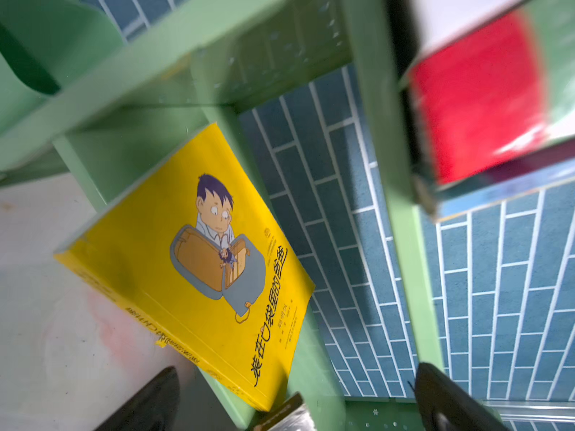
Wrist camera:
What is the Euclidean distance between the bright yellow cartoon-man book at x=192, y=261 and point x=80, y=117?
Around 0.092m.
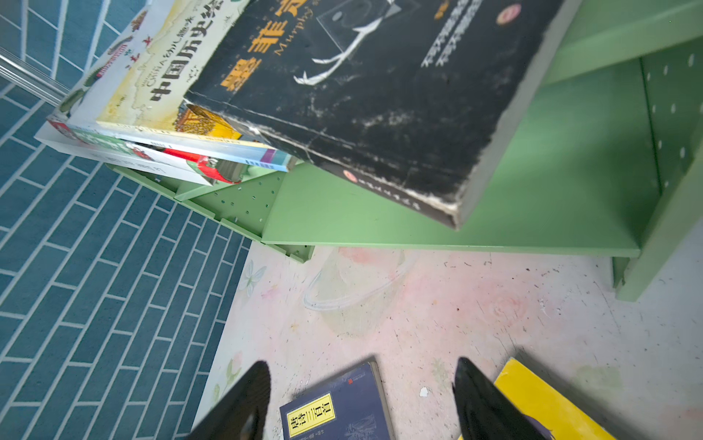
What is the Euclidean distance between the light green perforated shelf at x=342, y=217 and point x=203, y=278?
Around 0.560m.
